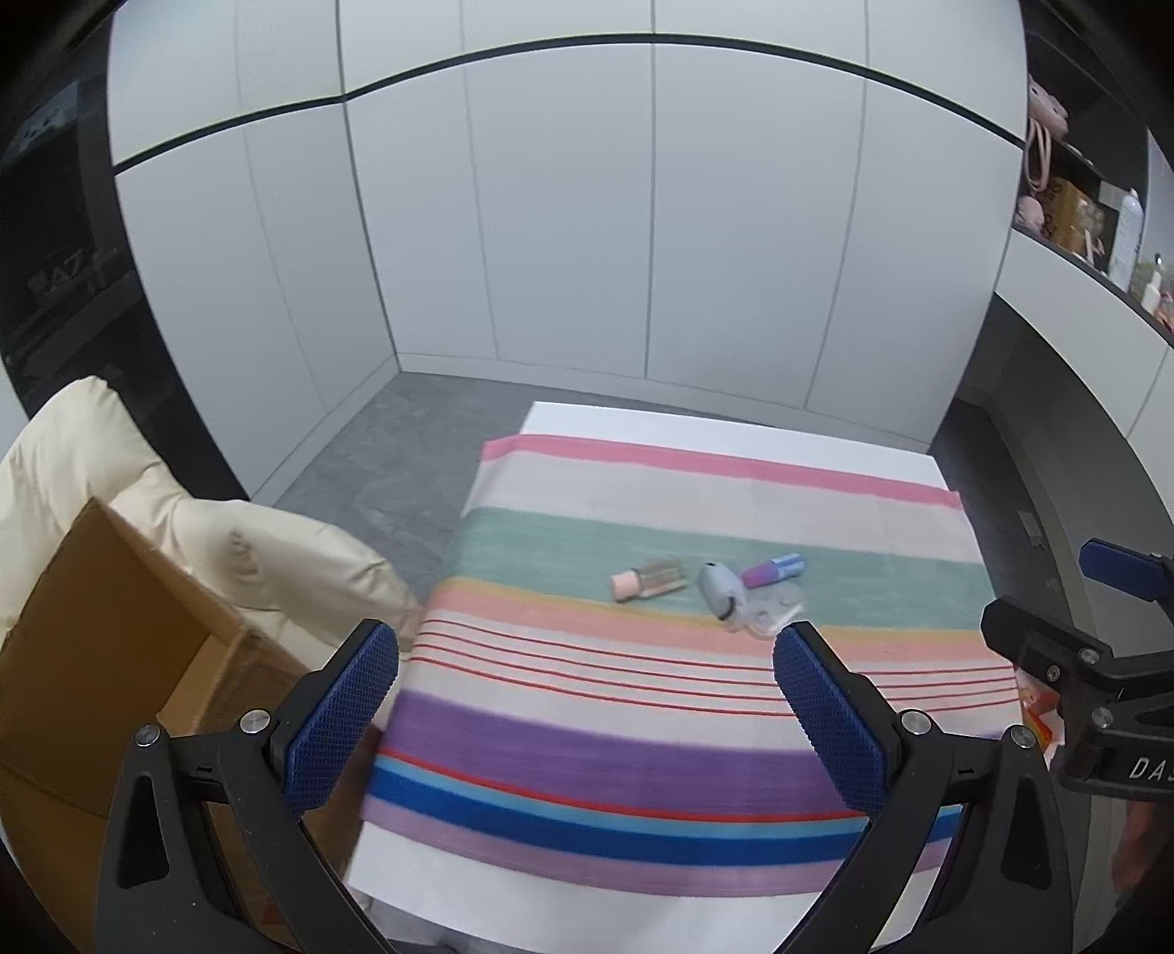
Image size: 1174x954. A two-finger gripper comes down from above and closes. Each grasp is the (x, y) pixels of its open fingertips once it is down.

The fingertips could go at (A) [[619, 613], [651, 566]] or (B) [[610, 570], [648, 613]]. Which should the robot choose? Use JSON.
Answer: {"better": "B", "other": "slips"}

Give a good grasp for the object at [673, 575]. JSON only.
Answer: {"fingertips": [[617, 567], [656, 611]]}

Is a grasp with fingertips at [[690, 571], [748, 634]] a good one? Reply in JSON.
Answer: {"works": true}

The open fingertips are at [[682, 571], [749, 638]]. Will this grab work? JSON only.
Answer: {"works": true}

